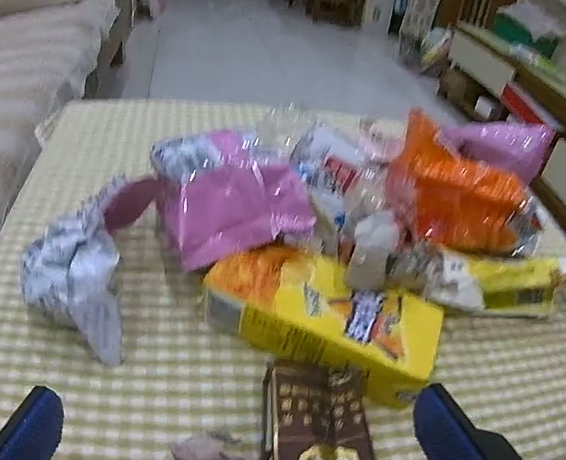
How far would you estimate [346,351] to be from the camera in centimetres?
21.1

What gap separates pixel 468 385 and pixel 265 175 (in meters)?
0.180

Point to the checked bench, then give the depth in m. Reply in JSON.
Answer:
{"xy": [554, 412], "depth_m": 0.233}

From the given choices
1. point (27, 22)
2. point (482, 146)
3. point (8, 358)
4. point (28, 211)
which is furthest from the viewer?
point (27, 22)

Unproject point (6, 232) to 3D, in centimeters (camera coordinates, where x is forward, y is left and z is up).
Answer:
(27.3, 20.2, 0.2)

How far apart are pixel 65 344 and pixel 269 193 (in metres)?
0.146

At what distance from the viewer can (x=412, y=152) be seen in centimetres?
28.9

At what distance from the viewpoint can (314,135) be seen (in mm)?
330

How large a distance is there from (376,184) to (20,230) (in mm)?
269

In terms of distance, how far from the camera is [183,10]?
275.1 cm

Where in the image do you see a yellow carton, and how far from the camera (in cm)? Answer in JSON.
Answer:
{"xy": [335, 325], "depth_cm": 22.0}

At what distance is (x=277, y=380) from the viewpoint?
194 millimetres

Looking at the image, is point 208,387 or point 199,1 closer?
point 208,387

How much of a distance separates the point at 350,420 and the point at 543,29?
2.059m

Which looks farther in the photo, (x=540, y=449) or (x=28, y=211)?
(x=28, y=211)

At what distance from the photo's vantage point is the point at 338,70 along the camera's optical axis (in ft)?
6.769

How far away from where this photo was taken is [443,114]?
185.6cm

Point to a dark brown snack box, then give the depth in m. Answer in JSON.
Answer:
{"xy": [321, 437], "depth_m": 0.180}

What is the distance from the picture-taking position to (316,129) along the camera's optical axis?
0.334m

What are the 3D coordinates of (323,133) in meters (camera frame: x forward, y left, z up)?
(0.333, -0.032, 0.075)
